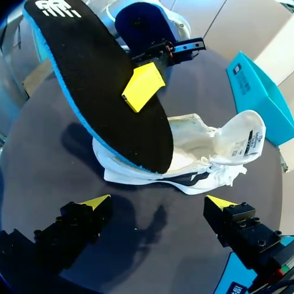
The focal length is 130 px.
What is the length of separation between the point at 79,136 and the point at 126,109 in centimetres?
18.4

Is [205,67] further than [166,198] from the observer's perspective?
Yes

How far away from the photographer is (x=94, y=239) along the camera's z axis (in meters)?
0.07

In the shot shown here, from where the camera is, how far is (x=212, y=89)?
0.37m

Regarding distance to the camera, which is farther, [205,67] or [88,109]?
[205,67]

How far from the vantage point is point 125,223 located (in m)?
0.19

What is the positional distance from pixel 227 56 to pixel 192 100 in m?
1.46

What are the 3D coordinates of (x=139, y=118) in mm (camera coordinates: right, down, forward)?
(-6, -24, 107)

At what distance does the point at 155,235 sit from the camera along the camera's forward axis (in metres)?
0.19

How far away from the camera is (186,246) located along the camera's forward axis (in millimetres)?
188

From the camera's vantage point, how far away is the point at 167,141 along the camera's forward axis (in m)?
0.15

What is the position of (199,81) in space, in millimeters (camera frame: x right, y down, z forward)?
(176, -229, 375)

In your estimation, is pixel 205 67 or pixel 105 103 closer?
pixel 105 103

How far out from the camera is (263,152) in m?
0.33

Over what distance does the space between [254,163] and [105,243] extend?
445 millimetres

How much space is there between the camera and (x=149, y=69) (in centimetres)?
9.3

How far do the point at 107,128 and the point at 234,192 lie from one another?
1.032 ft
